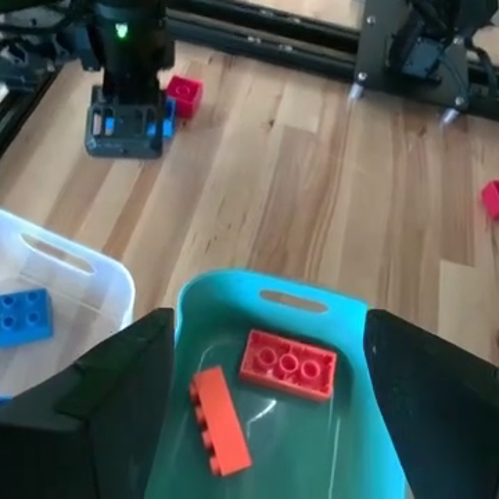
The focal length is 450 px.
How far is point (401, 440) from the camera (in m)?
0.09
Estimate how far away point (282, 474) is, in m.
0.30
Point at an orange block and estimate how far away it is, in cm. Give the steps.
Position in the image: (222, 419)
Edges: (202, 369), (233, 473)
Size in the image = sqrt((233 - 202)^2 + (473 - 369)^2) = 109 px
Actual size: about 6.5 cm
Depth = focal length * actual size / size in the image = 450 * 6.5 / 109 = 26.8 cm
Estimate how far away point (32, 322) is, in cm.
30.9
